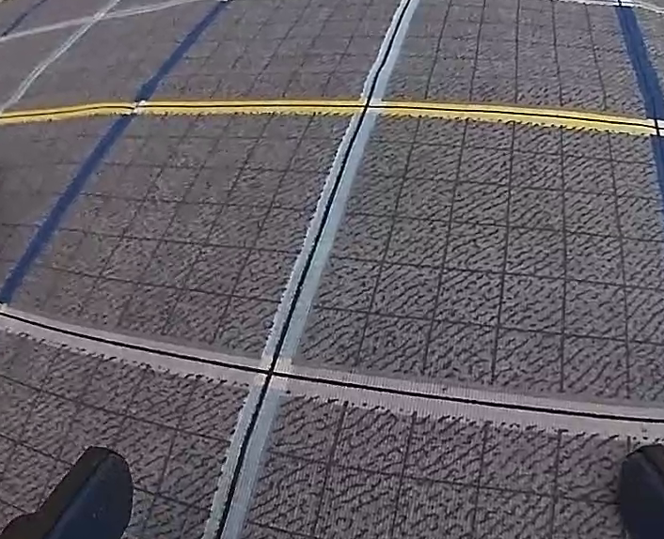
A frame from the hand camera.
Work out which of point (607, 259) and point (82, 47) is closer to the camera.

point (607, 259)

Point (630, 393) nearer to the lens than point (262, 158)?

yes

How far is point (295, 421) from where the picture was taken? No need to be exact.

~131mm

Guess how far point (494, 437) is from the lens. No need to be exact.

~119mm

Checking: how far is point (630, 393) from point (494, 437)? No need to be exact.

~34mm

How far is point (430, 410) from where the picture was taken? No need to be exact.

~127mm

